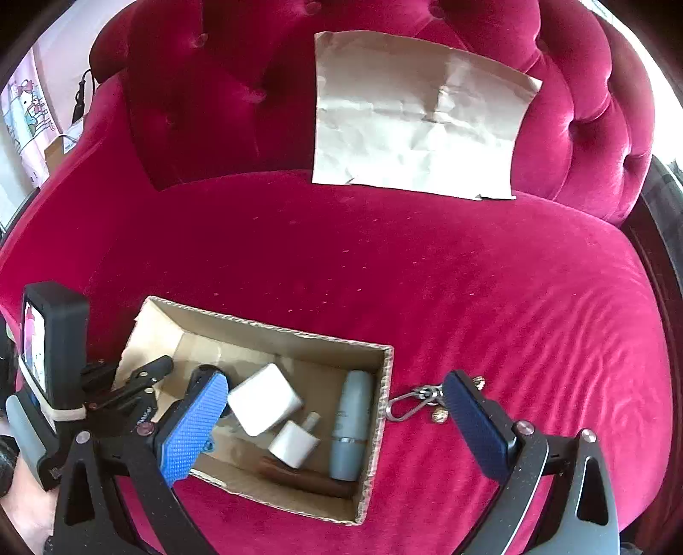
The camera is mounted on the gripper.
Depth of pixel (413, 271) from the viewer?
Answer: 26.6 cm.
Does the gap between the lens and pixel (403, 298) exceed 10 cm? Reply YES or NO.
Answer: YES.
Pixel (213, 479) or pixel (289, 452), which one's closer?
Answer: Pixel (213, 479).
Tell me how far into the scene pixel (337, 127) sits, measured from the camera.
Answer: 31.5 cm.
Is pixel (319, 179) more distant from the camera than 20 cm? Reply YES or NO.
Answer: YES.
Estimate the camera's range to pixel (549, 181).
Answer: 32.1 cm.
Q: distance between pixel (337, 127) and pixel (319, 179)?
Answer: 8.2 cm.
